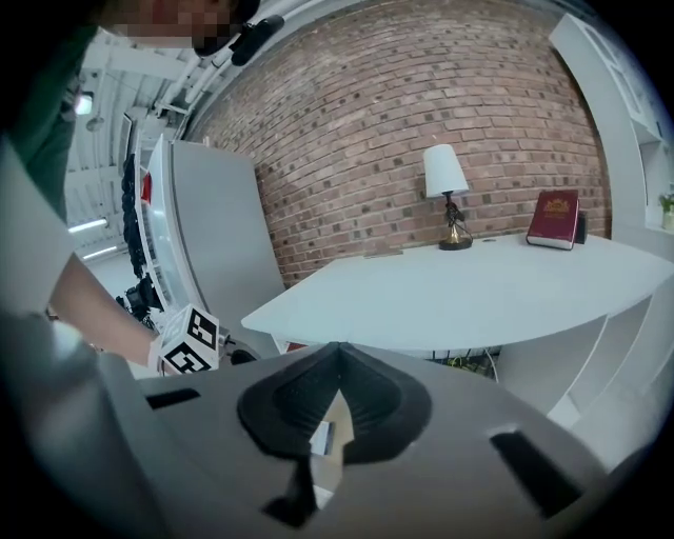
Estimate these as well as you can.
the surface at [434, 255] depth from viewpoint (centimetres)	51.7
farther from lens, the surface at [209, 239] or the surface at [319, 348]	surface at [209, 239]
depth reading for the surface at [409, 260] (centimetres)	53.6
depth reading for the surface at [222, 173] (centimetres)	64.3
